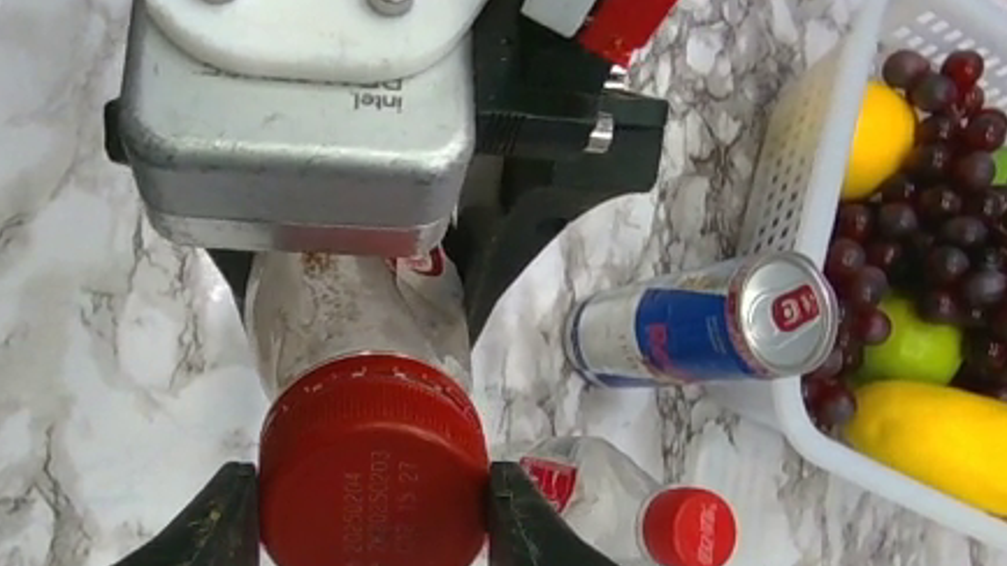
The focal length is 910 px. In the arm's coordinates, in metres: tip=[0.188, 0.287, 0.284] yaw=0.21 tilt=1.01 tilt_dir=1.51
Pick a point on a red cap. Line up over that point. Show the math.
Red cap: pixel (374, 465)
Going straight down, the gripper lands at: (377, 484)
Error right in the image ≈ -0.004 m
Error up in the image ≈ 0.003 m
Image right, in the arm's axes = (cos(yaw), sin(yaw)) = (cos(0.21), sin(0.21)) = (0.978, 0.208)
Image up, in the arm's axes = (-sin(yaw), cos(yaw)) = (-0.208, 0.978)
Move = error right × image right + error up × image up = -0.004 × (0.978, 0.208) + 0.003 × (-0.208, 0.978) = (-0.005, 0.002) m
Goal = tip + move = (0.188, 0.287) + (-0.005, 0.002) = (0.183, 0.289) m
Distance to move = √((-0.005)² + 0.002²) = 0.005 m
Lined up to begin with (within 0.02 m)? 0.005 < 0.02, so yes
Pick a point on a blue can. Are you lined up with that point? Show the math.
Blue can: pixel (741, 318)
Going straight down, the gripper lands at: (377, 484)
Error right in the image ≈ 0.206 m
Error up in the image ≈ 0.053 m
Image right, in the arm's axes = (cos(yaw), sin(yaw)) = (cos(0.21), sin(0.21)) = (0.978, 0.208)
Image up, in the arm's axes = (-sin(yaw), cos(yaw)) = (-0.208, 0.978)
Move = error right × image right + error up × image up = 0.206 × (0.978, 0.208) + 0.053 × (-0.208, 0.978) = (0.190, 0.095) m
Goal = tip + move = (0.188, 0.287) + (0.190, 0.095) = (0.378, 0.382) m
Distance to move = √(0.190² + 0.095²) = 0.212 m
Lined up (within 0.02 m)? 0.212 ≥ 0.02, so no
